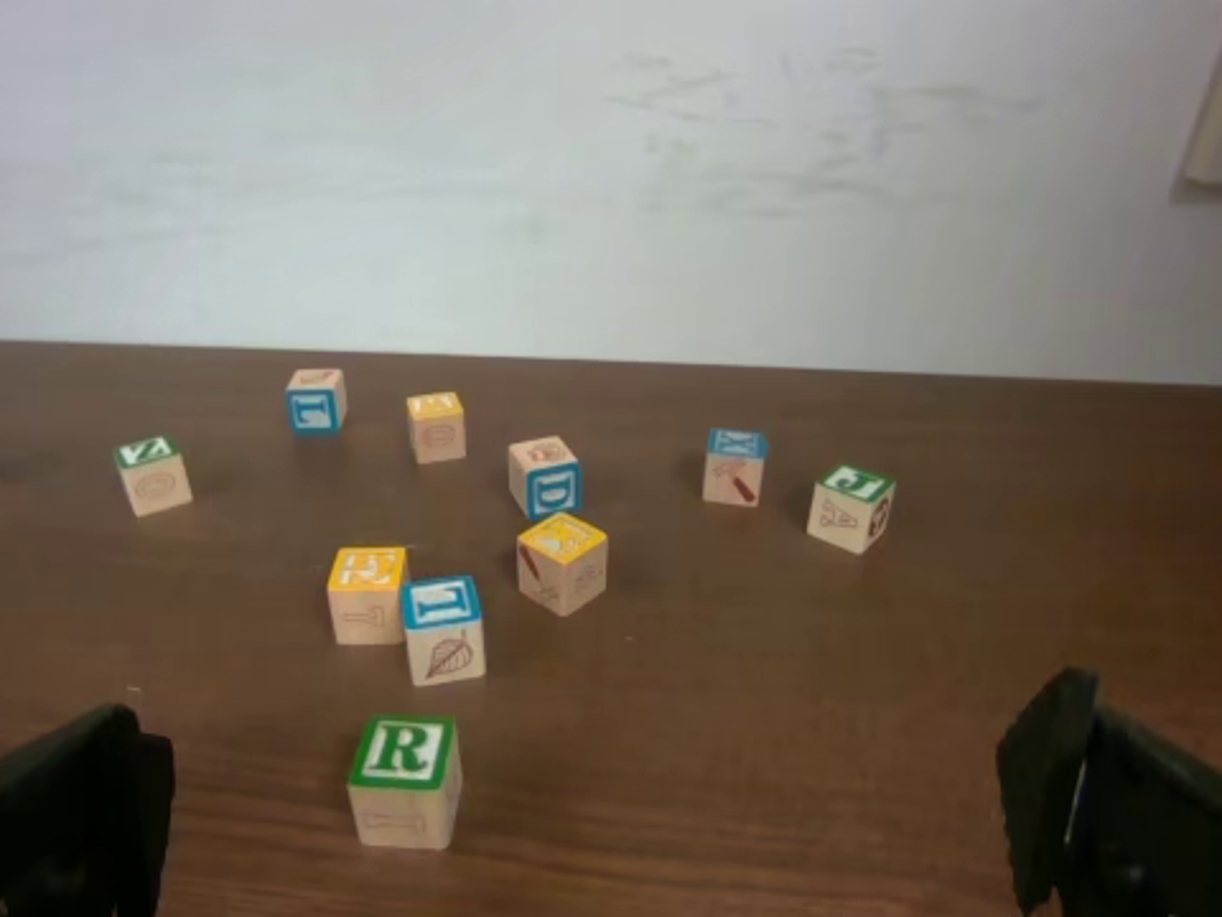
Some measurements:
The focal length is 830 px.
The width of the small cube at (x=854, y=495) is 35 mm.
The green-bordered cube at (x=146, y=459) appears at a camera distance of 441 mm.
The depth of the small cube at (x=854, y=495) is 407 mm.
